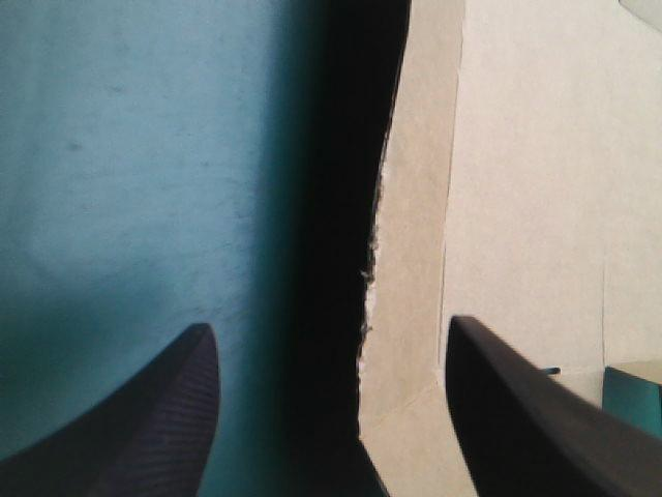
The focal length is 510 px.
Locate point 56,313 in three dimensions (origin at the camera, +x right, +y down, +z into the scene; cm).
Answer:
(-8.5, 2.9, 16.2)

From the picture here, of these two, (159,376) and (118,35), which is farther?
(118,35)

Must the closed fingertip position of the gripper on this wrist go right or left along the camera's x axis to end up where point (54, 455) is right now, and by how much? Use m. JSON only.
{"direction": "left", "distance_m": 0.038}

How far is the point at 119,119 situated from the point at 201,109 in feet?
0.098

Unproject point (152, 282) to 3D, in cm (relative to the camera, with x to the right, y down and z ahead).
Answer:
(-6.1, 2.1, 18.0)

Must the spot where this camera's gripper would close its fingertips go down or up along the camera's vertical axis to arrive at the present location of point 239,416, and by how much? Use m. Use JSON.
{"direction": "down", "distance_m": 0.043}

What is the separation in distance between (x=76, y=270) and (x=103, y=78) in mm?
64

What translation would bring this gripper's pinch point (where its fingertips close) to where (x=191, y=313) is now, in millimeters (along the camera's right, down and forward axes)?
(-50, 2, 67)

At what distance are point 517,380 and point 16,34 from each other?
168mm

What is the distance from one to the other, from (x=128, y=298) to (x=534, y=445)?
0.459 ft

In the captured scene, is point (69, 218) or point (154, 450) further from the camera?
point (69, 218)

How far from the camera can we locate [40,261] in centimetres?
16.1

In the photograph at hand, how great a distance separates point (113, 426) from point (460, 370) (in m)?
0.067

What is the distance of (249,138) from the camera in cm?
20.7

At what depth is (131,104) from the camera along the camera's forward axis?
7.00 inches

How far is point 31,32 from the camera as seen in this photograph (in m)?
0.160

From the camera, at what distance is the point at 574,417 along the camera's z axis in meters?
0.076

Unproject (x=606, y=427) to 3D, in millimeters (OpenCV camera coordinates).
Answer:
(40, 29, 73)

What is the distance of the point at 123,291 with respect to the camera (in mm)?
174

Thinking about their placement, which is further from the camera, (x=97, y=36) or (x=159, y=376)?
(x=97, y=36)

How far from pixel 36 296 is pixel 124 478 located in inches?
4.36

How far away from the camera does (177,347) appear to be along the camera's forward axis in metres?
0.102

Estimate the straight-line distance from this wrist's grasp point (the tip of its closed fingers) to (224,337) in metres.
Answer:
0.084

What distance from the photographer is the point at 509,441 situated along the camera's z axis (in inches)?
3.33

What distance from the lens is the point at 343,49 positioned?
0.755 ft
